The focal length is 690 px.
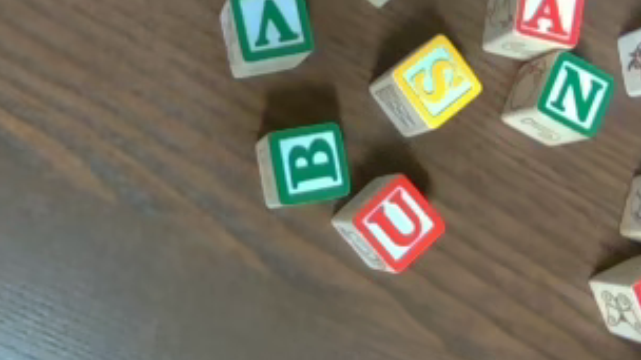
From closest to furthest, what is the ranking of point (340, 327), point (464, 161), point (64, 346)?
1. point (64, 346)
2. point (340, 327)
3. point (464, 161)

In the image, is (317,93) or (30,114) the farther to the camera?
(317,93)

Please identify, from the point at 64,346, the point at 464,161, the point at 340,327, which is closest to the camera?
the point at 64,346

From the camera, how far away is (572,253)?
1.117ft

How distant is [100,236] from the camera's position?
0.284 meters

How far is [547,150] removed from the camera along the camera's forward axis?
340 millimetres

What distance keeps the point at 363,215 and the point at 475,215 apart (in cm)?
7.0

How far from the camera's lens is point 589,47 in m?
0.349

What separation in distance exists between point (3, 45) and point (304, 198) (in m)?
0.144

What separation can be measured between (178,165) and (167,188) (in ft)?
0.037

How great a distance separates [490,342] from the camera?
327 millimetres

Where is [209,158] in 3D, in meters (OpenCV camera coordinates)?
(-0.049, -0.009, 0.298)

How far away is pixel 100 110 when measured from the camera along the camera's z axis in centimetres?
28.7

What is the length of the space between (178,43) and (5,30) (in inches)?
2.92

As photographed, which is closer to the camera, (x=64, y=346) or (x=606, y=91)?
(x=64, y=346)

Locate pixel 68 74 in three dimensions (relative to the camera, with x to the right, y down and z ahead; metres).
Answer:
(-0.109, -0.046, 0.285)

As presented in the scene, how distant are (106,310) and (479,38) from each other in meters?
0.212

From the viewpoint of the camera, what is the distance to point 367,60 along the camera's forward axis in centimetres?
32.0

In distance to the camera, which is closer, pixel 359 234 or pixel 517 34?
pixel 359 234

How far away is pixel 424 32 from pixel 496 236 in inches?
3.96

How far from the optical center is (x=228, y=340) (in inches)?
11.64

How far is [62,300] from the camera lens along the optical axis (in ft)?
0.913

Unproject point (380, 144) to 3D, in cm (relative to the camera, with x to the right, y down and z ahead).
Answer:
(2.6, -1.6, 31.9)
